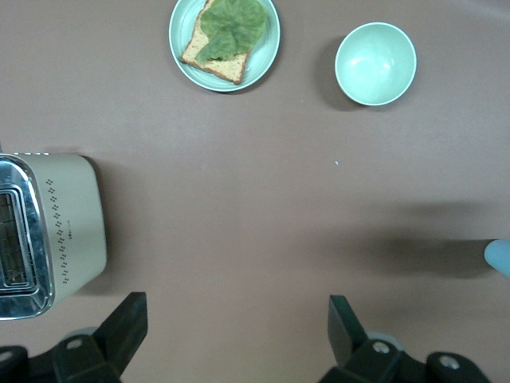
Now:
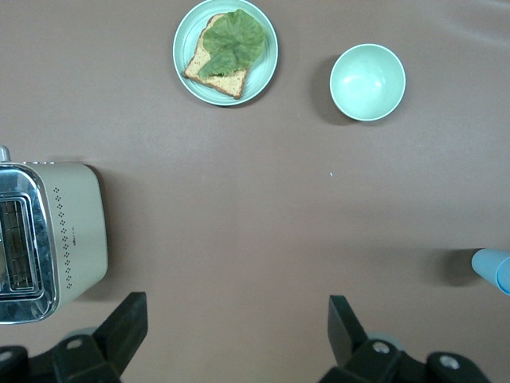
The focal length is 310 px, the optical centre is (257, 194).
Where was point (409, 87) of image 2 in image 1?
[420, 68]
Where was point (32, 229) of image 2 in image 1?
[24, 223]
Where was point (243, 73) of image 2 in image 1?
[243, 56]
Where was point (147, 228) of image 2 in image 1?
[146, 221]
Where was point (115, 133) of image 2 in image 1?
[112, 122]
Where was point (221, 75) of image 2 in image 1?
[219, 59]
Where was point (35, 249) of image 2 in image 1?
[28, 243]
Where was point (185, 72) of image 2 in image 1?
[182, 56]
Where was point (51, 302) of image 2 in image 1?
[47, 297]
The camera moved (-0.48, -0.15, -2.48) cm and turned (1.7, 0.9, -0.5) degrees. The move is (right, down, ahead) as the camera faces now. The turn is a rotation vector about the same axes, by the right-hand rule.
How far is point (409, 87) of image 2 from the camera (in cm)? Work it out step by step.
In image 1: (420, 68)
Lens distortion: small
Corrected for the turn = (420, 68) rotated by (-1.7, -0.9, 0.5) degrees = (413, 81)
Parallax in y = 81 - 87 = -6 px, too small to triangulate
Depth: about 59.9 cm
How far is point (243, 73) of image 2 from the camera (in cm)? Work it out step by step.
In image 1: (243, 56)
Lens distortion: small
Corrected for the turn = (243, 56) rotated by (-1.7, -0.9, 0.5) degrees = (239, 67)
Parallax in y = 67 - 73 = -6 px, too small to triangulate
Depth: about 58.5 cm
